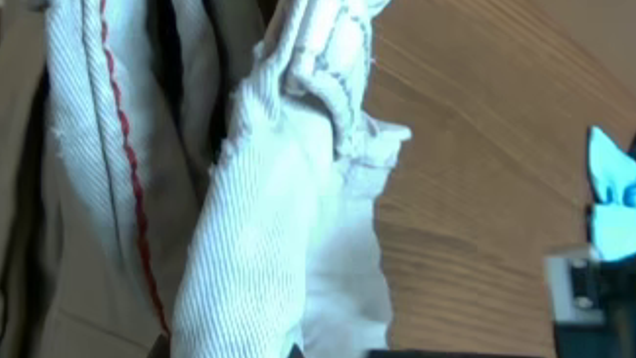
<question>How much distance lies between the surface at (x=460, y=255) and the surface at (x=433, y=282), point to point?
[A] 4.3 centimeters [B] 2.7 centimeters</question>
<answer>A</answer>
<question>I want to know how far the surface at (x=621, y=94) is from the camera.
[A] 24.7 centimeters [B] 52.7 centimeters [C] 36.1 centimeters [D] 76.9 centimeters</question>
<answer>D</answer>
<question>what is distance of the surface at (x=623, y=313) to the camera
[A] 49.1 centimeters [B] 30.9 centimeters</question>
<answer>B</answer>
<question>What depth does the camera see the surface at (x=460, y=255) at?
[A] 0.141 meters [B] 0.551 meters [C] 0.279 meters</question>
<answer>B</answer>
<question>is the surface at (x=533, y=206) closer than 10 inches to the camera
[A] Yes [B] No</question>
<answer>B</answer>
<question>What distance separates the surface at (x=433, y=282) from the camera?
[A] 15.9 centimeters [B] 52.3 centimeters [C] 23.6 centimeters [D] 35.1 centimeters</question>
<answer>B</answer>
